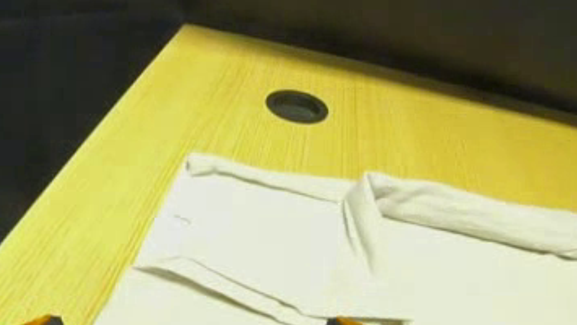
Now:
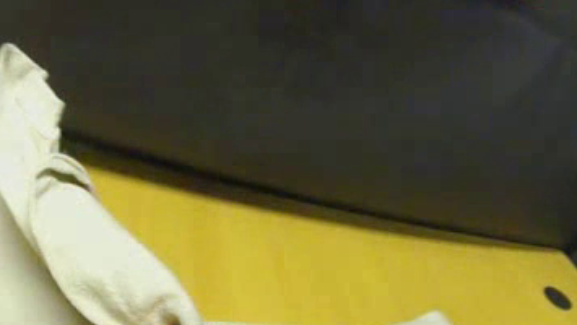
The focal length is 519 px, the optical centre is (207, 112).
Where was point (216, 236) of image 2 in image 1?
out of view
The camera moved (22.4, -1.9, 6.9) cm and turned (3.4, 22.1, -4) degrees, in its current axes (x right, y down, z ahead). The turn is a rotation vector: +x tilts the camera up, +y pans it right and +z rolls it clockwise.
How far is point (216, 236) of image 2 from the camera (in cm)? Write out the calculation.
Same point in image 1: out of view, so can't triangulate
Depth by eye ≈ 46.4 cm
